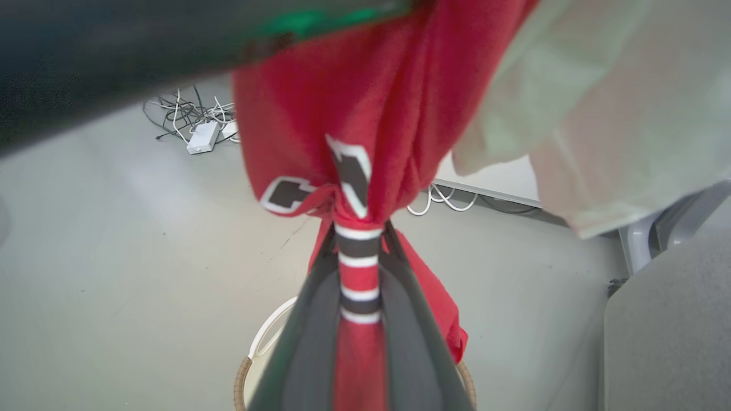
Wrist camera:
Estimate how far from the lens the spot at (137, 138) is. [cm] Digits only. 127
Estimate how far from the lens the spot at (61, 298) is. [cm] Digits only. 67
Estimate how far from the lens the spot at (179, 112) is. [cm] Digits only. 142
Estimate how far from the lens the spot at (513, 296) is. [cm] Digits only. 59
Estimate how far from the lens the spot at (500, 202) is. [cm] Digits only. 78
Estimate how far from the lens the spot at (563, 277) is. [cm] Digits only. 61
